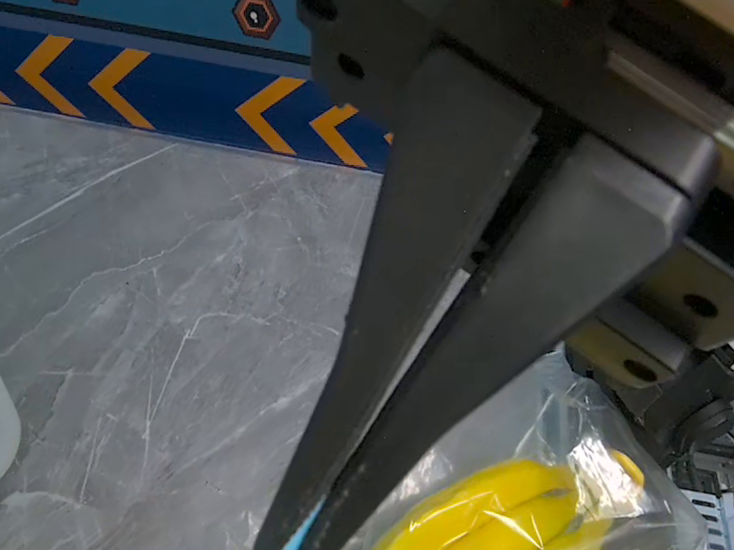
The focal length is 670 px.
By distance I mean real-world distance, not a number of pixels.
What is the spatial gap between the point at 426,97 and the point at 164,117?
713 millimetres

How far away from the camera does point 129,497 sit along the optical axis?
457mm

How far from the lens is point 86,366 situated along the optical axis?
1.703ft

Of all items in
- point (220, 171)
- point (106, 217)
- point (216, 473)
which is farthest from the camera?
point (220, 171)

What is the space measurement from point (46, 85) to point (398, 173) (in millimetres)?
768

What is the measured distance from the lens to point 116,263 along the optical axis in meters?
0.59

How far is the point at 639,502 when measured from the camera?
0.48 metres

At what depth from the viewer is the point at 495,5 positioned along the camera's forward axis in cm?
10.8

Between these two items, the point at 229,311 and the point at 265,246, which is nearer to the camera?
the point at 229,311

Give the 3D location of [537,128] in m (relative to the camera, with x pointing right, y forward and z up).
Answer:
(0.026, 0.107, 0.021)

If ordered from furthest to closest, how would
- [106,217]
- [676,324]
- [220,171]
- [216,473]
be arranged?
[220,171], [106,217], [216,473], [676,324]

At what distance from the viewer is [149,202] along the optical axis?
64.1 centimetres

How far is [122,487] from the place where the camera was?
18.12 inches

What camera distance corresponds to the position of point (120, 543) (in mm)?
436

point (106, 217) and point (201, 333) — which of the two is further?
point (106, 217)

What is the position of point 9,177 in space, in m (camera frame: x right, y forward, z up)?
(-0.343, 0.639, 0.085)

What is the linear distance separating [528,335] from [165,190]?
0.60 m

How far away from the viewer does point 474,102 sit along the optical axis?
0.342ft

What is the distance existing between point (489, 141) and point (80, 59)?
73.0 cm

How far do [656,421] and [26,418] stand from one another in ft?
1.46

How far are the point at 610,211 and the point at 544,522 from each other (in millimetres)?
392

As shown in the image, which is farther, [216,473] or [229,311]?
[229,311]

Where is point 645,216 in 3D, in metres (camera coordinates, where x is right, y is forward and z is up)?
(0.040, 0.100, 0.007)
